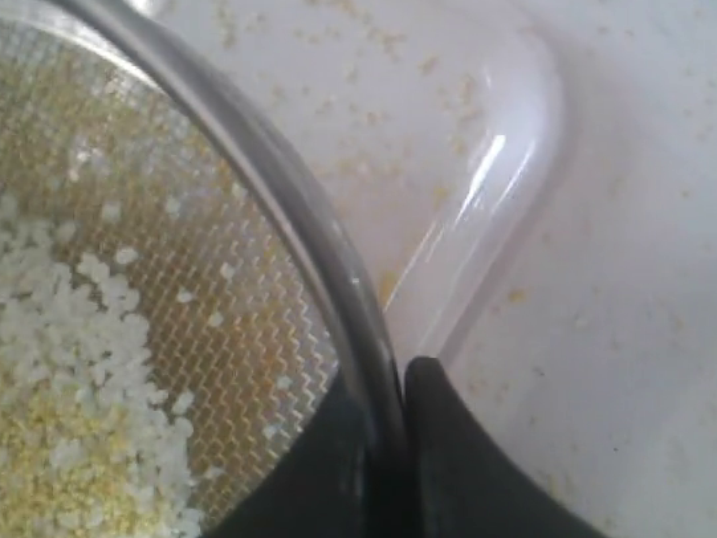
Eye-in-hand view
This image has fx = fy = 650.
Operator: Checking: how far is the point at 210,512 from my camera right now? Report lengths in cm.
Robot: About 14.5cm
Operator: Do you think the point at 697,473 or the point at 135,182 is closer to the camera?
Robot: The point at 135,182
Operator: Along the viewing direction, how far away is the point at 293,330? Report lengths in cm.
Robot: About 13.7cm
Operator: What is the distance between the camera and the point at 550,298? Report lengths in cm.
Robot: About 17.5cm
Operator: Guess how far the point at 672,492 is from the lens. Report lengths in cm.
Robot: About 18.4cm
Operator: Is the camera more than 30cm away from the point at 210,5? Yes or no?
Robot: No
